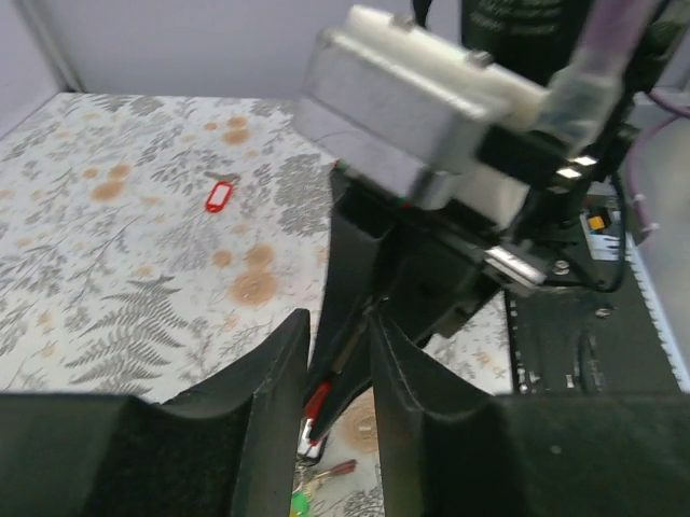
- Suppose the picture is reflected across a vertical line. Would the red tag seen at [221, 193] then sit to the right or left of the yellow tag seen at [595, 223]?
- Right
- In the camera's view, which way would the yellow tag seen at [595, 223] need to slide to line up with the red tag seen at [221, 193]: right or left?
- Left
